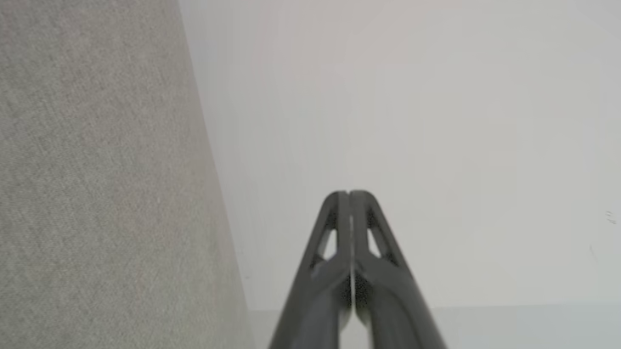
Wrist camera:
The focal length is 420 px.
The estimated depth of the surface at <561, 143> from the camera is 546 mm.
The estimated depth of the surface at <75, 166> from the camera is 225 mm.
The estimated depth of the surface at <504, 23> from the camera is 479 mm.
The estimated depth of the surface at <555, 199> from the camera is 596 mm.
The estimated depth of the surface at <32, 296> from the camera is 202 mm.
The estimated depth of the surface at <595, 121> from the camera is 520 mm.
The surface at <121, 70> lies at roughly 264 mm from the camera.
